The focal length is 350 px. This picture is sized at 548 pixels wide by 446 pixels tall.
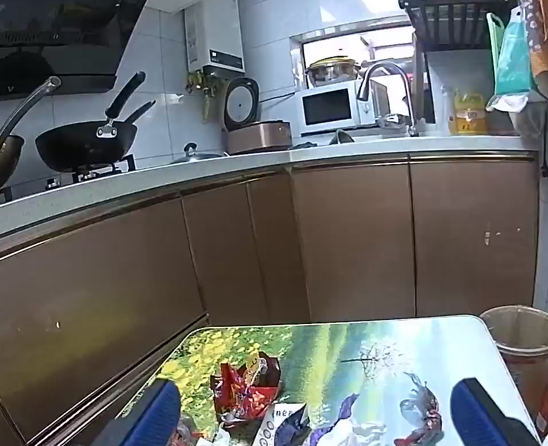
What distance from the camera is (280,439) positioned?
0.322 metres

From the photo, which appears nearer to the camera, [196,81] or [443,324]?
[443,324]

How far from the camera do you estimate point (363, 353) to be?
52.7 cm

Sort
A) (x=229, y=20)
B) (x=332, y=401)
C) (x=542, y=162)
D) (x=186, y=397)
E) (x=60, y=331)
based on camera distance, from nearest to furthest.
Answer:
(x=332, y=401) → (x=186, y=397) → (x=60, y=331) → (x=542, y=162) → (x=229, y=20)

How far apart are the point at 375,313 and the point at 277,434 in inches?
42.14

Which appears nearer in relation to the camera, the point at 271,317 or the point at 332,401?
the point at 332,401

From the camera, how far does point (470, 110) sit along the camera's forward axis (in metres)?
1.386

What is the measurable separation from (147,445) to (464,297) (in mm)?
1290

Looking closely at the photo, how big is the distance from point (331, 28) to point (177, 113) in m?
0.923

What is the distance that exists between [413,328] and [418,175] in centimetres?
70.8

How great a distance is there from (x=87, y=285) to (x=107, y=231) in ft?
0.372

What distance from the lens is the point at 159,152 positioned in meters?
1.516

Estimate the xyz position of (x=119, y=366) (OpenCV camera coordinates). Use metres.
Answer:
(-0.326, 0.277, 0.633)

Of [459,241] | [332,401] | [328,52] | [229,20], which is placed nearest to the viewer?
[332,401]

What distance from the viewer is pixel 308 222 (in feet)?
4.479

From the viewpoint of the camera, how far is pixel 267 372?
455mm

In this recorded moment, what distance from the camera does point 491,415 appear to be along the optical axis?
0.072 metres

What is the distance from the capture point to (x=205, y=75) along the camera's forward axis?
1659mm

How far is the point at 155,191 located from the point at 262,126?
98.5 centimetres

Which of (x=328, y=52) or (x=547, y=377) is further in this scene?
(x=328, y=52)

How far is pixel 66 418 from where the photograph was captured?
19.54 inches

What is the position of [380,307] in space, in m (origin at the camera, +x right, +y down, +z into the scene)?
(0.412, 0.323, 1.294)

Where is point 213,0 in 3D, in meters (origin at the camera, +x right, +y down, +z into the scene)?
(-0.351, -1.190, 1.588)
